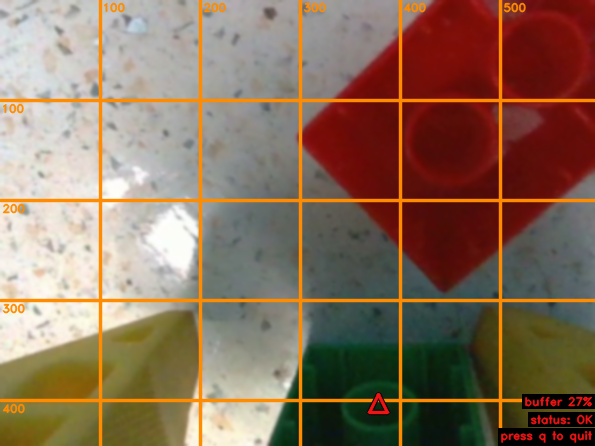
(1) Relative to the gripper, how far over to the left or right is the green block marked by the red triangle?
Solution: Maybe 0.7 cm right.
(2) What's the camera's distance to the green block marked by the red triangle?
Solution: Estimated at 7.8 cm.
